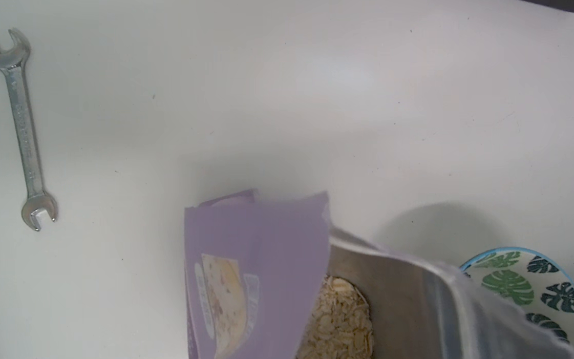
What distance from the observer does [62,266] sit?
24.7 centimetres

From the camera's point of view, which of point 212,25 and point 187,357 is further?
point 212,25

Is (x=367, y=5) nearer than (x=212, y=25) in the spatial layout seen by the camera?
No

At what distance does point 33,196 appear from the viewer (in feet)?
0.803

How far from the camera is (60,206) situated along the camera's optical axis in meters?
0.252

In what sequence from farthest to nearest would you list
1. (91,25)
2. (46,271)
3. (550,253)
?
(550,253), (91,25), (46,271)

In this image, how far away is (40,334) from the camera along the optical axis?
236mm

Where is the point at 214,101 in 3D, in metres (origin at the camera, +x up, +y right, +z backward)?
(0.061, -0.063, -0.293)

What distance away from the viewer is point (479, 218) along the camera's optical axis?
0.337 metres

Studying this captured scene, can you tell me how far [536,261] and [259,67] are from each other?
0.256m

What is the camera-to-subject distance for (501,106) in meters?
0.354

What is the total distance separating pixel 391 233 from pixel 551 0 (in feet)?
0.773

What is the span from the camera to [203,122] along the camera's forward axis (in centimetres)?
28.8

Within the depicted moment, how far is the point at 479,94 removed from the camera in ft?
1.149

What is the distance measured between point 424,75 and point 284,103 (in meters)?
0.128

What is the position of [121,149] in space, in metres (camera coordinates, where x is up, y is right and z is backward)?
(0.023, -0.138, -0.270)

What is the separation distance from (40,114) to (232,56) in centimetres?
16.5

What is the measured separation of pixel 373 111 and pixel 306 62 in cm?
7.0

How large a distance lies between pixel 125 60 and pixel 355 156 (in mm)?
209

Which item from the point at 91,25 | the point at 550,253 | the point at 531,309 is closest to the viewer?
the point at 91,25

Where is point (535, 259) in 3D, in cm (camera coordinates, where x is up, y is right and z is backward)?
(-5.8, 18.1, -28.6)

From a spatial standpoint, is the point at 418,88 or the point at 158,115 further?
the point at 418,88

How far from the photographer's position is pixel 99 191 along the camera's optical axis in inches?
10.29
